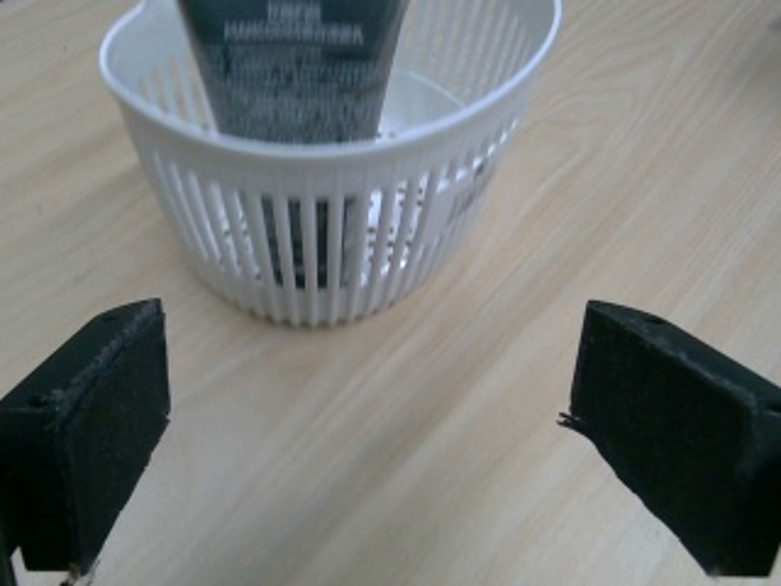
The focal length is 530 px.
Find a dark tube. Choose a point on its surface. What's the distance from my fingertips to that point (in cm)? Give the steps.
Where the fingertips would meet: pixel (369, 328), depth: about 11.4 cm
Dark tube: pixel (286, 64), depth: about 13.9 cm
Ahead = object depth - fingertip depth = 13.9 - 11.4 = 2.5 cm
Right of the fingertips: about -2.0 cm
Down from the fingertips: about -6.8 cm
Total distance = sqrt(ahead^2 + right^2 + down^2) = sqrt(2.5^2 + (-2.0)^2 + (-6.8)^2) = 7.5 cm
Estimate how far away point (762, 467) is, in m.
0.064
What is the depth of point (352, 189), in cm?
14.8
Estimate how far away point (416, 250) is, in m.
0.193
